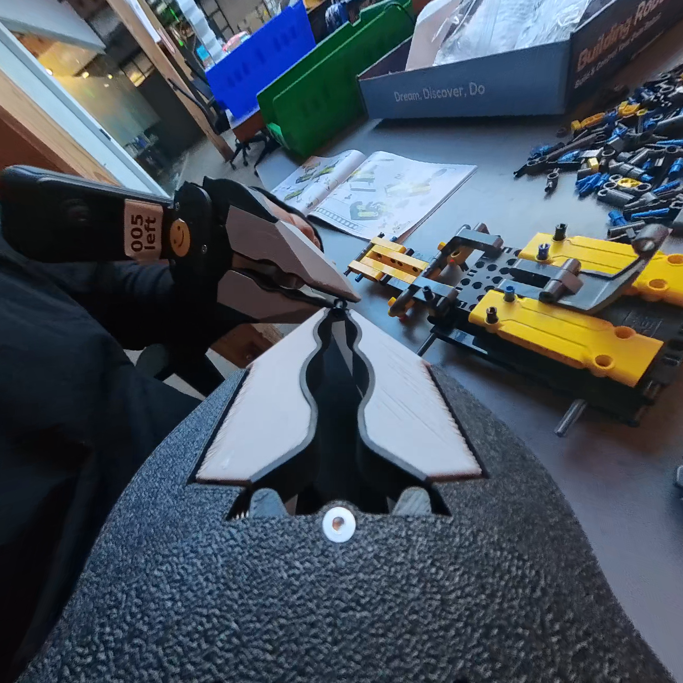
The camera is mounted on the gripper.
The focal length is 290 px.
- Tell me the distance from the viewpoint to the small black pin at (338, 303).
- Estimated at 15.2 centimeters.
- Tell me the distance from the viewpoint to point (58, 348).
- Estimated at 21.1 centimeters.
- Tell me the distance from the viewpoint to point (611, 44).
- Estimated at 24.4 centimeters.
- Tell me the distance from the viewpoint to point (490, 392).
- Estimated at 16.7 centimeters.
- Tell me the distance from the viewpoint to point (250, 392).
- Estimated at 8.6 centimeters.
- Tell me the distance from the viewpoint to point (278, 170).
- Estimated at 59.8 centimeters.
